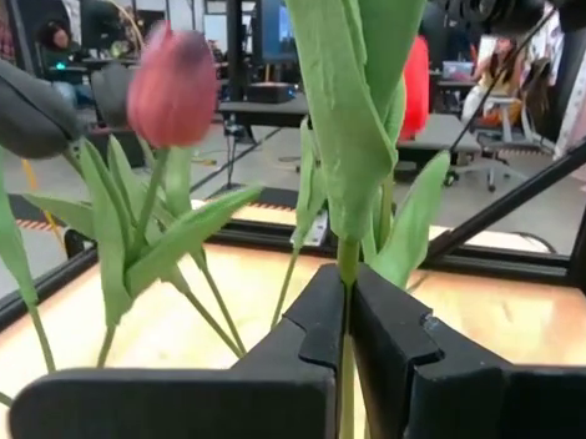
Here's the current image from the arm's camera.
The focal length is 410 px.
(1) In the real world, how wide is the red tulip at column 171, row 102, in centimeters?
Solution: 3.2 centimeters
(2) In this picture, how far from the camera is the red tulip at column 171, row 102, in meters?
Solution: 0.154 meters
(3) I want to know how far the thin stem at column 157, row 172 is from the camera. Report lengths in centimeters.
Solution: 17.7 centimeters
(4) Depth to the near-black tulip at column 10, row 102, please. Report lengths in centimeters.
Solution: 16.9 centimeters
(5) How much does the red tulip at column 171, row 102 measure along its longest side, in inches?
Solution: 1.8 inches
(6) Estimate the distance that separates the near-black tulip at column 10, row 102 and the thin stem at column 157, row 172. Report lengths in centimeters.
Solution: 6.7 centimeters
